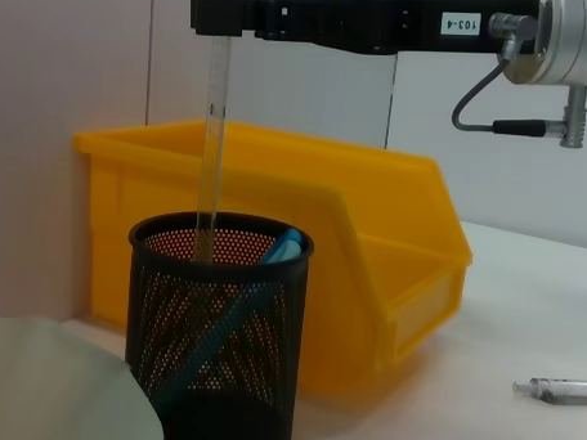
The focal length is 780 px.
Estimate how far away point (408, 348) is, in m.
0.433
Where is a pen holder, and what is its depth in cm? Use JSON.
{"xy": [213, 337], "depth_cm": 32.4}
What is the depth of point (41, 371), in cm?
34.4
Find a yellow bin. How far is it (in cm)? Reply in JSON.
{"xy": [373, 206], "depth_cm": 53.0}
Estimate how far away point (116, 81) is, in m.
0.499
